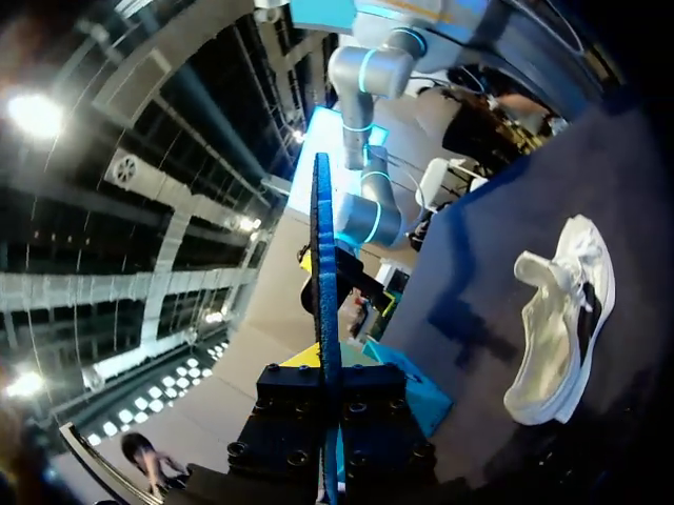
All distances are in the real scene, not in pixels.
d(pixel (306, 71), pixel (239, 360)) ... 6.4 m.
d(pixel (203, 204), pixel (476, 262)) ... 4.7 m.
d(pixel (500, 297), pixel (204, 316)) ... 6.6 m.
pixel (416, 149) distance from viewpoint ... 2.2 m.
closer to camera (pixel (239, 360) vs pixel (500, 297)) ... Pixel (500, 297).
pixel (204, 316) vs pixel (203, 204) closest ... Pixel (203, 204).
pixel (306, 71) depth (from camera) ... 4.2 m.
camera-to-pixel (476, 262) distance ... 0.5 m.
